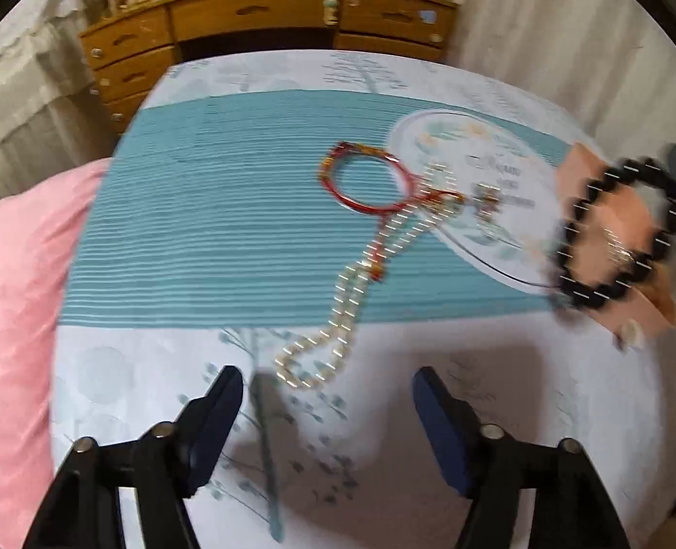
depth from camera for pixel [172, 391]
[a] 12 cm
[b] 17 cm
[a] 12 cm
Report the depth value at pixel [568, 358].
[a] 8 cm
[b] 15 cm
[b] 15 cm
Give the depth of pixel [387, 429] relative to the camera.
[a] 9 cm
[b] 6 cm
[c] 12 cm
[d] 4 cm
[c] 12 cm
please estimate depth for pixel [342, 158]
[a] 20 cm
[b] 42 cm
[a] 20 cm
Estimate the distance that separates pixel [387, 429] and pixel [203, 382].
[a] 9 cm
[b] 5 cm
[a] 9 cm
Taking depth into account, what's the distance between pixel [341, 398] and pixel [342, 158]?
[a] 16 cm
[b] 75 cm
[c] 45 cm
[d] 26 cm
[a] 16 cm
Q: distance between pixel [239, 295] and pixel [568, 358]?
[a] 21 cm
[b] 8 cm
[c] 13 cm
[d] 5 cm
[a] 21 cm
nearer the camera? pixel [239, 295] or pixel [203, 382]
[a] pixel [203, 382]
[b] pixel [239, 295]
[a] pixel [203, 382]
